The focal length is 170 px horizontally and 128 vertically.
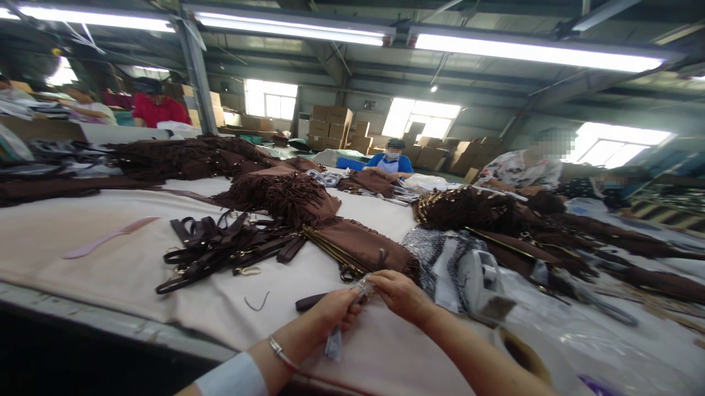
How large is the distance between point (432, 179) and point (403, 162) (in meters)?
0.473

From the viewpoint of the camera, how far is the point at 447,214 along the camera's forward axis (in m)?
0.786

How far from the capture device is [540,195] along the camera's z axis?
1.407 metres

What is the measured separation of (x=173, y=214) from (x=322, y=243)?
0.580 metres

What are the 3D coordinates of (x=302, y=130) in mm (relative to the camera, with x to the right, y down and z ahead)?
(-2030, -3863, 7322)

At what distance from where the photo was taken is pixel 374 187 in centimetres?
115.6

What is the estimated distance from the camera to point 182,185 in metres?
0.848

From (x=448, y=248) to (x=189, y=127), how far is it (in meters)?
2.361

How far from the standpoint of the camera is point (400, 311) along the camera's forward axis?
317mm

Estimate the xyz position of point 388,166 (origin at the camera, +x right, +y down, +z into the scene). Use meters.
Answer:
(0.412, -0.449, 1.788)

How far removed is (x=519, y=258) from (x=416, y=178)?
981 millimetres

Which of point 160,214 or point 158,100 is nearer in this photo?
point 160,214

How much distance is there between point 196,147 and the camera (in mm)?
995

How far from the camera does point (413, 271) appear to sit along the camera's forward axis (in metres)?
0.484

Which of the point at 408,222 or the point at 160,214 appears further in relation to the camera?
the point at 408,222

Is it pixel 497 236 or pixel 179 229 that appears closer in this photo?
pixel 179 229

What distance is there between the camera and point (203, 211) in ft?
2.193

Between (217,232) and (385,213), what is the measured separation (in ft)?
2.429

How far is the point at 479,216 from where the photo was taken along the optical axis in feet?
2.450

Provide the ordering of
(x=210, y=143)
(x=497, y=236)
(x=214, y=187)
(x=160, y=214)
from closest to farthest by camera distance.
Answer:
(x=160, y=214) → (x=497, y=236) → (x=214, y=187) → (x=210, y=143)

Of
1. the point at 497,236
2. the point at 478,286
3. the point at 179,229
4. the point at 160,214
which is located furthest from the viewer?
the point at 497,236

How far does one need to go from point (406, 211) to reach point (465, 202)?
30.2 cm

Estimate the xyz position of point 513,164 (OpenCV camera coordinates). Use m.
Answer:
(1.400, -0.389, 1.453)
